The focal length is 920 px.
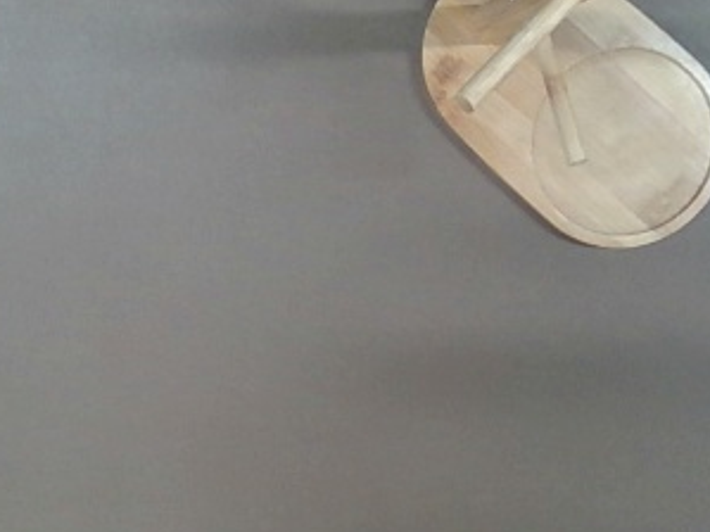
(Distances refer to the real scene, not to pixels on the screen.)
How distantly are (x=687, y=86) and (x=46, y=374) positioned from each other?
0.462 meters

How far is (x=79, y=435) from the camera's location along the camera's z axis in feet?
2.023

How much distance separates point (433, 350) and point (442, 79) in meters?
0.179

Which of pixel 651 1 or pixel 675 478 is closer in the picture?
pixel 651 1

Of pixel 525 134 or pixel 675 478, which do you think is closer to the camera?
pixel 525 134

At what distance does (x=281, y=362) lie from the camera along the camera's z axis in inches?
24.44

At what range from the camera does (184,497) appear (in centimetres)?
62.8

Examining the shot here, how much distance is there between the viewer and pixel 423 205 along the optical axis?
615mm

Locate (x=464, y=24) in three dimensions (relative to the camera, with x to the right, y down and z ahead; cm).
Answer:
(6.8, -15.1, 58.5)

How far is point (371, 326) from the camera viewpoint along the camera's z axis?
2.042 feet

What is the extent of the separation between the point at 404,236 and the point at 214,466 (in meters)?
0.204

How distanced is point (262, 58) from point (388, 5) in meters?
0.087

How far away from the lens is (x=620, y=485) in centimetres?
65.1

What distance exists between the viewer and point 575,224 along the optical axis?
24.18 inches

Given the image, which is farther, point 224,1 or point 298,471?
point 298,471

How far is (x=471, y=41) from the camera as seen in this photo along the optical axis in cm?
58.9

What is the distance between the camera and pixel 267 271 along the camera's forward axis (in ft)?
2.008

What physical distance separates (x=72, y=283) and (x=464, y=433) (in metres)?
0.284

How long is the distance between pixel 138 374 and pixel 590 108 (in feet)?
1.129

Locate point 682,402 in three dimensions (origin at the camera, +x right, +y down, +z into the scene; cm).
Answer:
(22.3, 9.3, 64.6)

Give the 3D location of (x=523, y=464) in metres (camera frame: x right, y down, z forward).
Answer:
(0.115, 0.137, 0.643)
